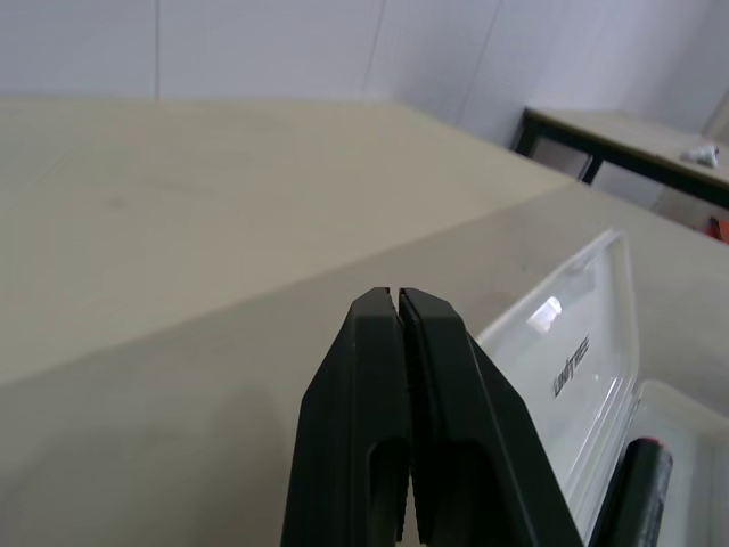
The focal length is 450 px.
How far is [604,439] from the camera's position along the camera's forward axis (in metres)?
0.198

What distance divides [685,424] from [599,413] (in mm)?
65

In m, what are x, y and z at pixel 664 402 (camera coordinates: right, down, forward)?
(0.165, 0.070, 0.242)

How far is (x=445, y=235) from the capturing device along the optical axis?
0.368 metres

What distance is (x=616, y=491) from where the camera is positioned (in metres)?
0.170

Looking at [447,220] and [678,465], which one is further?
[447,220]

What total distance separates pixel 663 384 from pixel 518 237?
0.186 m

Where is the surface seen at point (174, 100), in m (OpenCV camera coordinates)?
(-0.208, -0.194, 0.497)

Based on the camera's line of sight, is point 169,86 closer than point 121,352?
No

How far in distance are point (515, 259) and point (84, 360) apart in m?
0.305

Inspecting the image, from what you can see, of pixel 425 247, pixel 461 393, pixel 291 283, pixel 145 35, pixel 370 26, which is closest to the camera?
pixel 461 393

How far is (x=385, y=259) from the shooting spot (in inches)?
12.24

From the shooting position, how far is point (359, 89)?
2.339ft

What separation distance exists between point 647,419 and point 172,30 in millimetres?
535

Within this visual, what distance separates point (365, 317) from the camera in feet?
0.255

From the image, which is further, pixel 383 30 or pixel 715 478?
pixel 383 30

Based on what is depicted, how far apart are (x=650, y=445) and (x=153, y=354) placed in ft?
0.705

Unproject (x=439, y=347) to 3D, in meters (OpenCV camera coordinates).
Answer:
(0.012, 0.011, 0.071)

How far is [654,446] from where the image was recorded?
0.622ft

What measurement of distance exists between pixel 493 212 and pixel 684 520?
304 mm

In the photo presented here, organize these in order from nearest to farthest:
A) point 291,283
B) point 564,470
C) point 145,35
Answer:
1. point 564,470
2. point 291,283
3. point 145,35

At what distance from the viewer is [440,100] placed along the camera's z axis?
86.1 centimetres

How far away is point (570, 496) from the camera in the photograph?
16.8 centimetres
